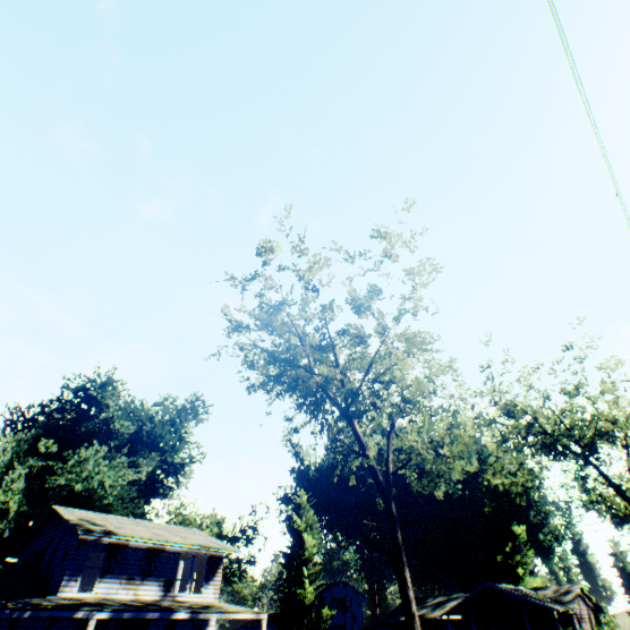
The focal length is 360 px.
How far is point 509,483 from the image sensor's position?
54202 millimetres

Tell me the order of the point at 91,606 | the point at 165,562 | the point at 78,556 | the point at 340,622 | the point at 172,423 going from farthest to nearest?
the point at 340,622 > the point at 172,423 > the point at 165,562 > the point at 78,556 > the point at 91,606

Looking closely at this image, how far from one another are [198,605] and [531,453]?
1451 inches

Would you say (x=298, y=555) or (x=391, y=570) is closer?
(x=298, y=555)

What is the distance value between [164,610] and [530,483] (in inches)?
2651

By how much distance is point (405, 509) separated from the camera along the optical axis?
209 ft

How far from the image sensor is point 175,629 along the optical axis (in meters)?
23.3

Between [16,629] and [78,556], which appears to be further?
[78,556]

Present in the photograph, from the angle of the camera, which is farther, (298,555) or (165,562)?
(298,555)

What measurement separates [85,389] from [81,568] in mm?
29890

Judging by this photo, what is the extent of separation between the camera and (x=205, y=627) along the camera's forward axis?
2459 centimetres

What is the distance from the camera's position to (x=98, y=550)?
22.2 meters

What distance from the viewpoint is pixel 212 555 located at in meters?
26.9

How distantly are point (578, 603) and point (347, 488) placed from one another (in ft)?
115

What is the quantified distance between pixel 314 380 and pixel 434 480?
8589 millimetres

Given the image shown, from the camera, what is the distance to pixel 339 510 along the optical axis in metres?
64.2

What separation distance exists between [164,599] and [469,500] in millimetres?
48945

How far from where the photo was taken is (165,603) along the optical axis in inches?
848

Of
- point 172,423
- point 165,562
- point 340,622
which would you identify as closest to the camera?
point 165,562

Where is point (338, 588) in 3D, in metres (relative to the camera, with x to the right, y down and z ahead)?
(4.12, 46.73, 63.38)

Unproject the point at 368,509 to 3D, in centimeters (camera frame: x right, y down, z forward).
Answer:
(887, 3168, 5970)

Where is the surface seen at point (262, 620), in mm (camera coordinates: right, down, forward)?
(-3072, 18267, 22432)

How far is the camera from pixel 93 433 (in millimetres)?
44766
